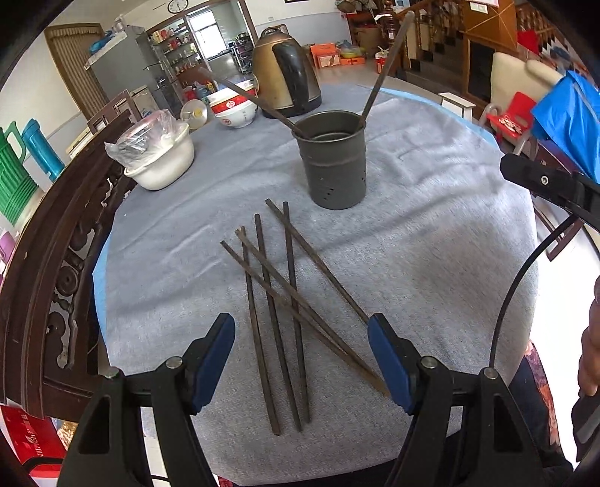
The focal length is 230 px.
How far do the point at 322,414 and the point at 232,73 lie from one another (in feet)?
16.68

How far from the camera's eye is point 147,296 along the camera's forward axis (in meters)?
0.27

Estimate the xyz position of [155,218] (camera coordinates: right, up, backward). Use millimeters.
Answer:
(-274, 73, -372)

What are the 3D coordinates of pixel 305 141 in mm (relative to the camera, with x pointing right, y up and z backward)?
(6, 114, -205)

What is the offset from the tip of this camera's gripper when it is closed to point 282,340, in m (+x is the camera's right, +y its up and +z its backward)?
(-0.016, -0.043, -0.074)

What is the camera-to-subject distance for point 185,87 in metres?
2.79

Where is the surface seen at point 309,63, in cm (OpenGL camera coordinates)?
(2.4, 46.1, -40.4)

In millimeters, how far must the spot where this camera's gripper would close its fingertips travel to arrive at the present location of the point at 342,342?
83

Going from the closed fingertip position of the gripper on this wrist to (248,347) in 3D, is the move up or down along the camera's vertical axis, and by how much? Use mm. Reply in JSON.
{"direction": "down", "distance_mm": 52}

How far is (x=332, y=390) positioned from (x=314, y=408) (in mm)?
22

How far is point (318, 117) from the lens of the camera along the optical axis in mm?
238

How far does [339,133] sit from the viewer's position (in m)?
0.25

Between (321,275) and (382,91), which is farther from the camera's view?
(382,91)

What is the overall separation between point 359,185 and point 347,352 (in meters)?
0.18

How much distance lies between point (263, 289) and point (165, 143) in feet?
1.19

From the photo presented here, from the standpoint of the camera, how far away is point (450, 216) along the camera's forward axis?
9.15 inches

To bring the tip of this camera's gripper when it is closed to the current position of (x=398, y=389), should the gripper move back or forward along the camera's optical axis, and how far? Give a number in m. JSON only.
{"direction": "back", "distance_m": 0.063}

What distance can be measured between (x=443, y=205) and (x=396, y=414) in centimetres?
24.0

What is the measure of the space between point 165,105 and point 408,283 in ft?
9.75

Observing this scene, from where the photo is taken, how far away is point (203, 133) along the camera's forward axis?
21.87 inches

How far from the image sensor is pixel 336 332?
0.20m

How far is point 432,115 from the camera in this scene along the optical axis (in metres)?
0.36

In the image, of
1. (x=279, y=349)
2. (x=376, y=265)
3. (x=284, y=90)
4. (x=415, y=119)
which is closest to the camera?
(x=279, y=349)

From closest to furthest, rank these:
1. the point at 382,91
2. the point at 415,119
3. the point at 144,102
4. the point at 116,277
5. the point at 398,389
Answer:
1. the point at 398,389
2. the point at 116,277
3. the point at 415,119
4. the point at 382,91
5. the point at 144,102

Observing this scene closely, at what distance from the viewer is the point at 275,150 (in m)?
0.39

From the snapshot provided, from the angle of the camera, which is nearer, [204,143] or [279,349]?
[279,349]

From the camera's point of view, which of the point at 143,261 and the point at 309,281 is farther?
the point at 143,261
